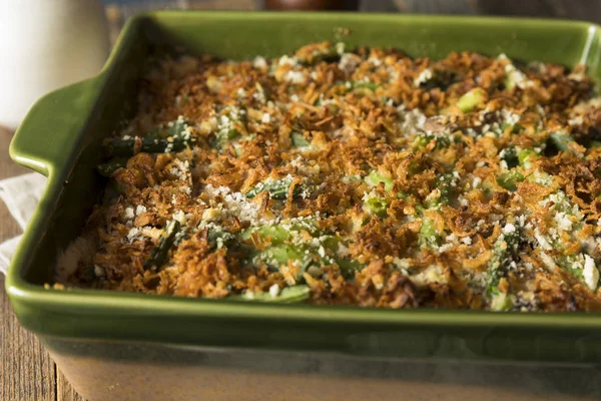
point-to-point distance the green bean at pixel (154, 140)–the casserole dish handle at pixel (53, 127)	5.1 cm
